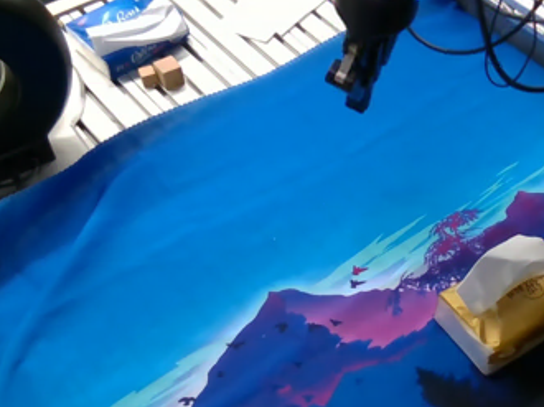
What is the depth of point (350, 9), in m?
0.64
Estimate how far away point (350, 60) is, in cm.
67.1
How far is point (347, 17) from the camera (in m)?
0.65
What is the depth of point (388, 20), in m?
0.64
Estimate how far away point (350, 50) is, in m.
0.67
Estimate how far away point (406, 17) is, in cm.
65.0
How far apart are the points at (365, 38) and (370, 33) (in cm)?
0.7
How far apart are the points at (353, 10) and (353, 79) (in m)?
0.06
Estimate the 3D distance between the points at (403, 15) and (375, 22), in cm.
2.4
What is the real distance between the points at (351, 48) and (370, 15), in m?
0.04
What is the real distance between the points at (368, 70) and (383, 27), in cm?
7.0
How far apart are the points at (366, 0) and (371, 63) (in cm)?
8.3
